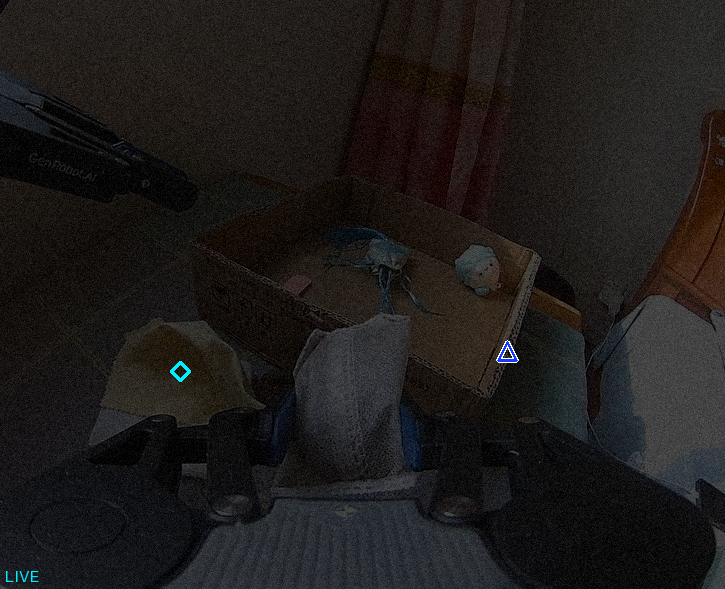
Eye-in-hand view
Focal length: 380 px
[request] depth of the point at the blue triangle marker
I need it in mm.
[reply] 248 mm
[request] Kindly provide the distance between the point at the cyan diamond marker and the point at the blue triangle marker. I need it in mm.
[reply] 232 mm
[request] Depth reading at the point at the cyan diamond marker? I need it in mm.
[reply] 249 mm
